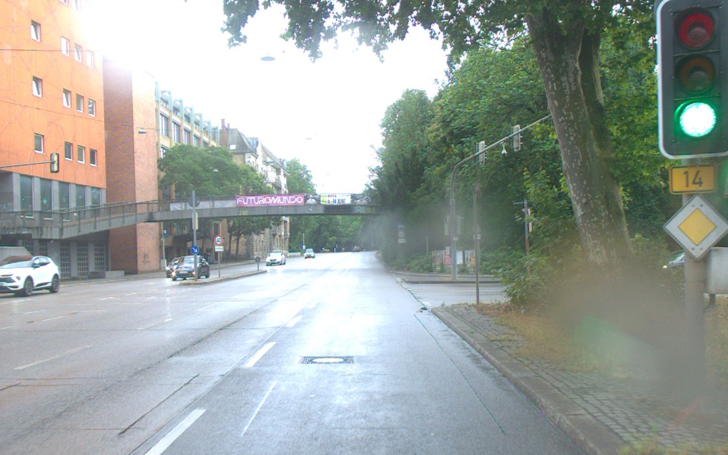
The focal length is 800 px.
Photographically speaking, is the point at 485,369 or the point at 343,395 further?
the point at 485,369

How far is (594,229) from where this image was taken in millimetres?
19248

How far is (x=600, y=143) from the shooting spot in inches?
787

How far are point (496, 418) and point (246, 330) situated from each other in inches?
377

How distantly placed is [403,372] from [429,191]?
167ft

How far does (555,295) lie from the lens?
60.9 feet

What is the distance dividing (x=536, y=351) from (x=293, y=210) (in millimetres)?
61431

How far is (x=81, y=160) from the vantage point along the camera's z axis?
6673 centimetres

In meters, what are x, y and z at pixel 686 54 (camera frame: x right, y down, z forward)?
(2.75, -1.41, 6.81)

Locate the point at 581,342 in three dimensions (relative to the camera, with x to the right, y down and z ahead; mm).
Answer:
(3099, 1557, 11285)

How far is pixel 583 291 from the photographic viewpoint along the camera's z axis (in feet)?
62.9

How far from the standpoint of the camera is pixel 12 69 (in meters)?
55.8

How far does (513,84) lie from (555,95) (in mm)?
31964

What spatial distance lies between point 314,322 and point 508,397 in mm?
10078

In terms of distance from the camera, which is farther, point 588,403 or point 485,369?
point 485,369

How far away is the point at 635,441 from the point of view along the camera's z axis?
584 cm

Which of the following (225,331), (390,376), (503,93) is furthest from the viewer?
(503,93)

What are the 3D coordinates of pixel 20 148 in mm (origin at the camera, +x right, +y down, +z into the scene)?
(-24076, -5251, 56440)

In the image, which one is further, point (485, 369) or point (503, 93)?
point (503, 93)

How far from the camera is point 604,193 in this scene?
63.7 ft

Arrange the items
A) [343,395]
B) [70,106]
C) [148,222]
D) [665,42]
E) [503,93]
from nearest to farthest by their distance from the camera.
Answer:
[665,42] < [343,395] < [503,93] < [70,106] < [148,222]

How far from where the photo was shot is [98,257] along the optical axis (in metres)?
67.7

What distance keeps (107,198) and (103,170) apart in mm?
6402
